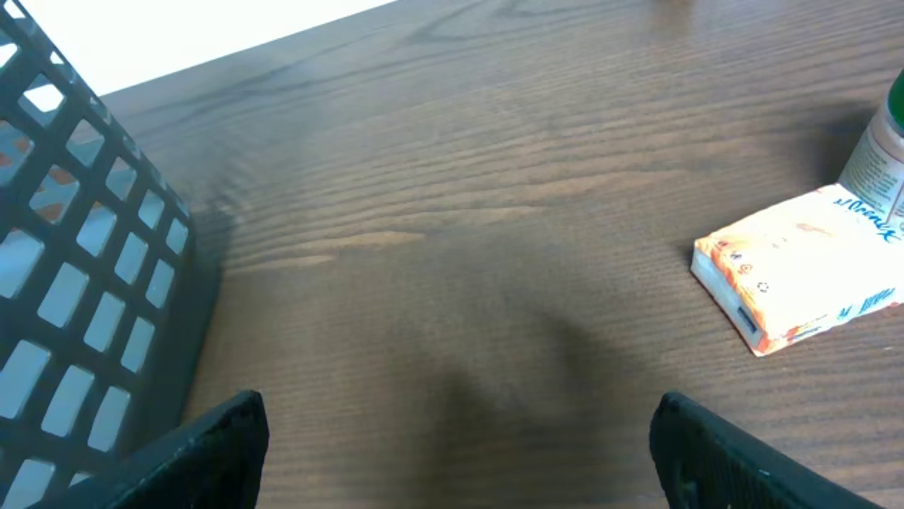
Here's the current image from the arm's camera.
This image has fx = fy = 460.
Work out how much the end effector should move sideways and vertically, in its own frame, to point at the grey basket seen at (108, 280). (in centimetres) It's 15.9 cm to the left and 3.0 cm down in the gripper's frame.
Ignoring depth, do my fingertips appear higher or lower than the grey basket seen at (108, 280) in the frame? The fingertips are lower in the frame.
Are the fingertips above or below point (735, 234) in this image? In the image, the fingertips are below point (735, 234).
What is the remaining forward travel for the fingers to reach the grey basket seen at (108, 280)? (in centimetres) Still 11.2 cm.
